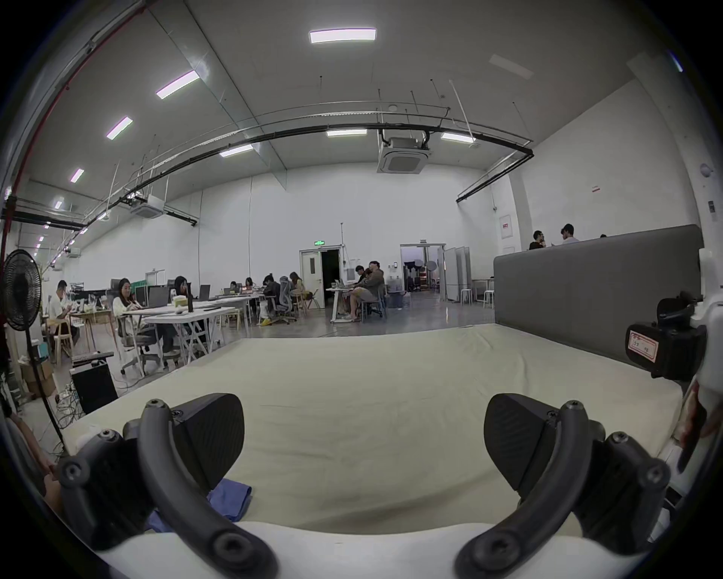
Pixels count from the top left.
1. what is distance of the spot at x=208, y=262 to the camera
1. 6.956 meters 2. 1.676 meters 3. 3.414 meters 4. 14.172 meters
1
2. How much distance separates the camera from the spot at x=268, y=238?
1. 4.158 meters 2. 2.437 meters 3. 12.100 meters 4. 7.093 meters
4
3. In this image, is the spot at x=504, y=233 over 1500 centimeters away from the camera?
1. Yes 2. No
2
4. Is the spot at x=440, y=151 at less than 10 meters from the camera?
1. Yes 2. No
1
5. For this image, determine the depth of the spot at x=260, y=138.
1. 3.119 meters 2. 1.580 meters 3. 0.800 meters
1
